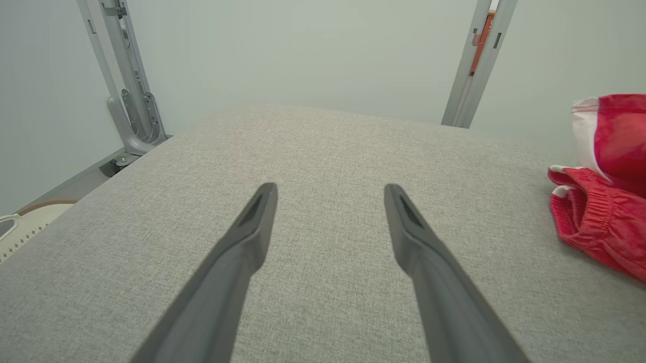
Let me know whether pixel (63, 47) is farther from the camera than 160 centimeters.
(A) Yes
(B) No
(B) No
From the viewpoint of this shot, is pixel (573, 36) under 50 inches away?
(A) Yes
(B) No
(A) Yes
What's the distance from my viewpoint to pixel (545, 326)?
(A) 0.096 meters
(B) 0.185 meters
(B) 0.185 meters
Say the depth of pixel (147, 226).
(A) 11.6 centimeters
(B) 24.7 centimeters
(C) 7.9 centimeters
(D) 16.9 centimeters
(B) 24.7 centimeters
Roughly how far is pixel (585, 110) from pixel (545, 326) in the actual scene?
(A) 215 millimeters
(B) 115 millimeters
(A) 215 millimeters
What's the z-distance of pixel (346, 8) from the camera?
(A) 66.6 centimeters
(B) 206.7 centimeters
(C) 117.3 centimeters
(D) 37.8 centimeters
(A) 66.6 centimeters
